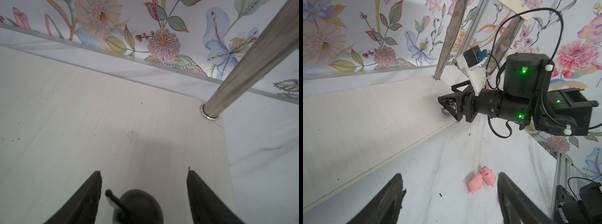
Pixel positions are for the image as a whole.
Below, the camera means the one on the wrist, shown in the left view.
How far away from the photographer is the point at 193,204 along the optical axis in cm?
9.0

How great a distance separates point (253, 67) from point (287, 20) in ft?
0.130

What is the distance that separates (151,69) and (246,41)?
0.240m

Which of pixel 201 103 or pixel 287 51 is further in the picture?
pixel 201 103

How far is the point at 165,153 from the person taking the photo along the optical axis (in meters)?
0.163

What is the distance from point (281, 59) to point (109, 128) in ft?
0.636

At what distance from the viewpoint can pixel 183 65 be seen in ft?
1.249

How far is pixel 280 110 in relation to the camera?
327mm

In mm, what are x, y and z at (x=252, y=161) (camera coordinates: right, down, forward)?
(192, 86, 248)

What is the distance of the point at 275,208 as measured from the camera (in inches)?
8.45

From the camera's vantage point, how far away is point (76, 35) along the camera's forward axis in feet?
1.211

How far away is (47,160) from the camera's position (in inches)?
5.43

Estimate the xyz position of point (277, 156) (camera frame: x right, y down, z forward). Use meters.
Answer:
(0.248, 0.080, 0.261)

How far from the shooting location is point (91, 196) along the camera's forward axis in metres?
0.077

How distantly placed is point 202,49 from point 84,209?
15.34 inches

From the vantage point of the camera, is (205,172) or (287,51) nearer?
(287,51)

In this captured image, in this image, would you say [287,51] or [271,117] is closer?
[287,51]
